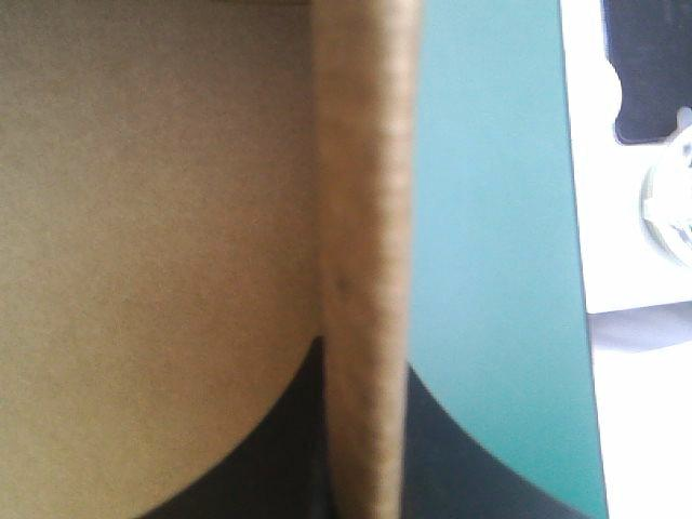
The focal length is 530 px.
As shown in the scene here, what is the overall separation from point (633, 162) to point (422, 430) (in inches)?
17.69

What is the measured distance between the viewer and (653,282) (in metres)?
0.461

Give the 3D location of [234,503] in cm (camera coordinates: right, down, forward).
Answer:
(-1.3, 3.1, 6.2)

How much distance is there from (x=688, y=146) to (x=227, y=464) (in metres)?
0.495

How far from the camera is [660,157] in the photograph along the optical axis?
455 mm

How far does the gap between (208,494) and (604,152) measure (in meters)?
0.463

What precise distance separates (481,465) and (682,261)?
47.8 centimetres

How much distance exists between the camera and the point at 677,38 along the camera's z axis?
18.00 inches

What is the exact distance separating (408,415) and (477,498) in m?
0.023

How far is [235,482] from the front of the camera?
0.219ft

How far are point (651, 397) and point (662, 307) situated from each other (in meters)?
0.077

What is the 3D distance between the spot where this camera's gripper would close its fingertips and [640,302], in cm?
42.0

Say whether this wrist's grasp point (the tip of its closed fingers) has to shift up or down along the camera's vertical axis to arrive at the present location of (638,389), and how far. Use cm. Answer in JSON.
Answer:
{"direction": "down", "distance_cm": 9.9}

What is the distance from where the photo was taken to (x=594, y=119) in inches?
17.64

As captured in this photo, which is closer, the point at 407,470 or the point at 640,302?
the point at 407,470

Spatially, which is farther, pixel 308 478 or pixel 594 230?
pixel 594 230

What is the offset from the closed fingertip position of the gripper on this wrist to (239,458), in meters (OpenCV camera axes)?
(-0.016, -0.002, -0.049)

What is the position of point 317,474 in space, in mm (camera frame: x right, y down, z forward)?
(-4, 31, 69)

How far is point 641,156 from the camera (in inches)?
17.94

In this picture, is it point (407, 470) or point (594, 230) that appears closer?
point (407, 470)

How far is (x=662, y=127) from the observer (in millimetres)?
457

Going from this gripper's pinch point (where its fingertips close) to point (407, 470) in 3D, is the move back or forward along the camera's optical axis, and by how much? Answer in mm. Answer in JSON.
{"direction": "back", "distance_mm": 53}

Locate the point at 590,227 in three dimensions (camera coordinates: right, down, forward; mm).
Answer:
(207, -6, 452)

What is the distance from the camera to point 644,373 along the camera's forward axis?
0.457 metres

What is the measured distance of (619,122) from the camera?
45.2cm
